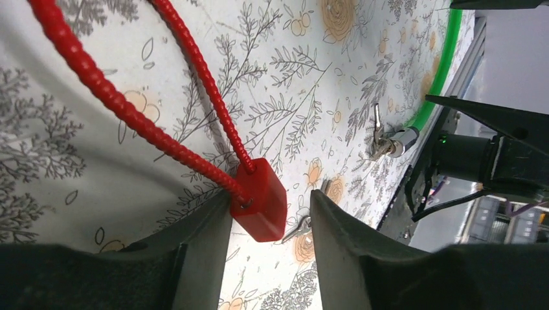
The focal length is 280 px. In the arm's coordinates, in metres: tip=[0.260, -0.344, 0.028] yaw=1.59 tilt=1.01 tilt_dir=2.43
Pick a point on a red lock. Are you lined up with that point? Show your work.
Red lock: pixel (259, 216)
Spot straight below the gripper: (271, 192)
Offset right in the picture ≈ -0.013 m
Offset up in the picture ≈ -0.009 m
Picture right, in the arm's axes = (cos(yaw), sin(yaw)) = (cos(1.59), sin(1.59)) = (-0.019, 1.000)
Picture up, in the arm's axes = (-sin(yaw), cos(yaw)) = (-1.000, -0.019)
Move = offset right × picture right + offset up × picture up = -0.013 × (-0.019, 1.000) + (-0.009) × (-1.000, -0.019) = (0.009, -0.013) m
Goal = tip + move = (0.260, -0.344) + (0.009, -0.013) = (0.269, -0.357) m
Length of the move = √(0.009² + (-0.013)²) = 0.016 m
Lined up (within 0.02 m)? 0.016 < 0.02, so yes
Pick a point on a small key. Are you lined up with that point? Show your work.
Small key: pixel (303, 227)
Spot straight below the gripper: (271, 192)
Offset right in the picture ≈ 0.053 m
Offset up in the picture ≈ -0.044 m
Picture right, in the arm's axes = (cos(yaw), sin(yaw)) = (cos(1.59), sin(1.59)) = (-0.019, 1.000)
Picture up, in the arm's axes = (-sin(yaw), cos(yaw)) = (-1.000, -0.019)
Move = offset right × picture right + offset up × picture up = 0.053 × (-0.019, 1.000) + (-0.044) × (-1.000, -0.019) = (0.043, 0.054) m
Goal = tip + move = (0.260, -0.344) + (0.043, 0.054) = (0.303, -0.290) m
Length of the move = √(0.043² + 0.054²) = 0.069 m
Lined up (within 0.02 m)? 0.069 ≥ 0.02, so no
